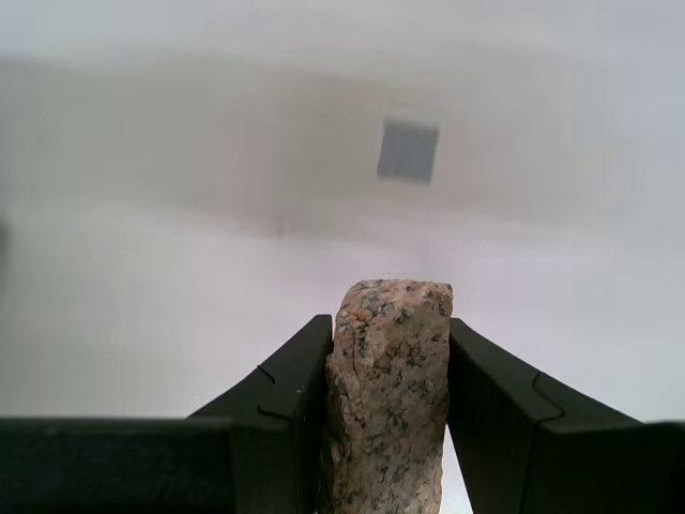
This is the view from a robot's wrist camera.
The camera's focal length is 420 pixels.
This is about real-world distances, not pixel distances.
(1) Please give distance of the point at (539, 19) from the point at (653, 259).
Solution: ~4.9in.
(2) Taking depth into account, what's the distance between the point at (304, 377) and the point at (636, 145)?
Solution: ~7.9in.
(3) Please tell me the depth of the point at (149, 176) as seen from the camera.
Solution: ~7.3in.
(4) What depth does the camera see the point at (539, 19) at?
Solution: ~7.6in.
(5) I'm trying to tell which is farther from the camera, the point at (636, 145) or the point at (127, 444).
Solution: The point at (636, 145).
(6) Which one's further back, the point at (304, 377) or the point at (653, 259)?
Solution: The point at (653, 259).
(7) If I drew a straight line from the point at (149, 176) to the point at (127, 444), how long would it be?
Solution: ~6.9in.
